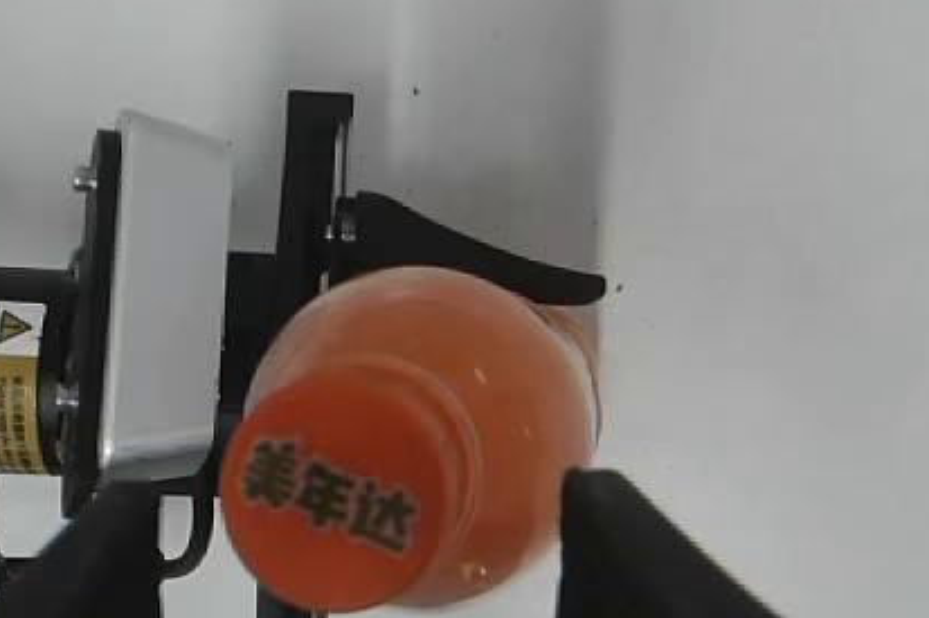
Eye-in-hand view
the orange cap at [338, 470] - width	2.9 cm
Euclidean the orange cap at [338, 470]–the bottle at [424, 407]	1.3 cm
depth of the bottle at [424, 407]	13.2 cm
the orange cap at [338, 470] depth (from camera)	12.9 cm
